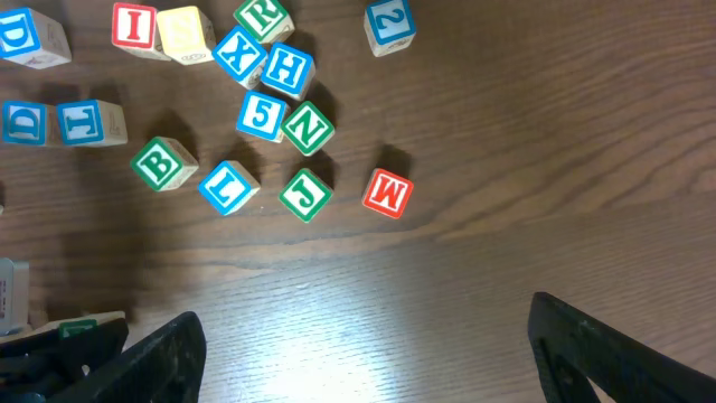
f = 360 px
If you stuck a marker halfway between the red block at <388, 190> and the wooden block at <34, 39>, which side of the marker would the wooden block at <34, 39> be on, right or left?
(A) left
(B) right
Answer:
(A) left
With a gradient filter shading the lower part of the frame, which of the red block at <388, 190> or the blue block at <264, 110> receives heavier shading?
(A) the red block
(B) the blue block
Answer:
(A) the red block
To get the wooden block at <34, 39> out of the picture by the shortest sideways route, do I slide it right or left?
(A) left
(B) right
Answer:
(A) left
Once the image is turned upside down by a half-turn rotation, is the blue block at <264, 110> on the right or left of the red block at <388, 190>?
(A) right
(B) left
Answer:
(A) right
